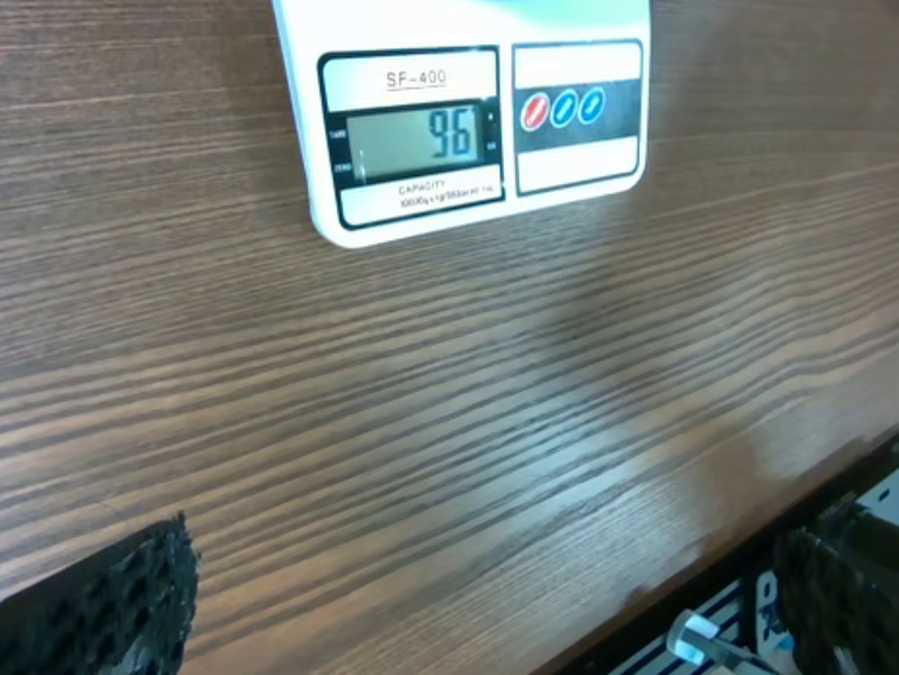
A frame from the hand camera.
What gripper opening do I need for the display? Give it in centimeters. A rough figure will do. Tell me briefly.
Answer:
About 2 centimetres, judging by the image.
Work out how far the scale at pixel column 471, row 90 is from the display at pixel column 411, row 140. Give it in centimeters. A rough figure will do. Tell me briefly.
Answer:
About 3 centimetres apart.
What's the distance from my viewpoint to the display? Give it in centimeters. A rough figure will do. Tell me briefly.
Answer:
About 21 centimetres from the camera.
